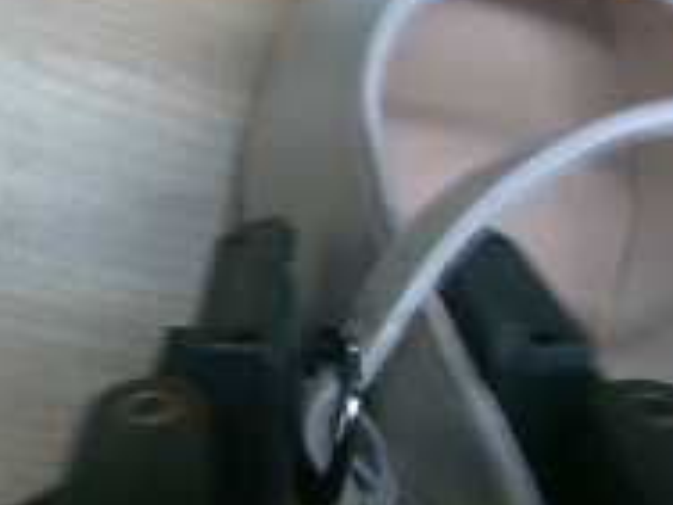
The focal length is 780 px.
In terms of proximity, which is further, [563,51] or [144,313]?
[563,51]

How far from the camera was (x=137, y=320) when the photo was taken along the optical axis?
126 mm

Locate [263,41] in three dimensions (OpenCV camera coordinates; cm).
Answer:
(-1.4, -4.0, 14.8)

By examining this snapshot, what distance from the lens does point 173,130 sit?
13.7cm

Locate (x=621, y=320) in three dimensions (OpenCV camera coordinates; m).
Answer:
(0.055, 0.013, 0.155)

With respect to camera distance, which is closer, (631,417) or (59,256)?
(631,417)

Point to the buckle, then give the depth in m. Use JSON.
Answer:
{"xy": [345, 424], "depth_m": 0.086}

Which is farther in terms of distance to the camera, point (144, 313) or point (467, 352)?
point (144, 313)

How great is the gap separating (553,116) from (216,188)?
0.076 m

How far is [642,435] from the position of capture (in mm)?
68

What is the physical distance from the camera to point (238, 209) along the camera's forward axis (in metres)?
0.138

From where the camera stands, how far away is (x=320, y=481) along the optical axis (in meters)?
0.089

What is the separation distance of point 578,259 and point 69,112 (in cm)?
10.0

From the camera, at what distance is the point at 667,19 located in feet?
0.570

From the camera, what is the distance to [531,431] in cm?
7.8

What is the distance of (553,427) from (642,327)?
8.0cm

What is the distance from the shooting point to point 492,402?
0.079 meters
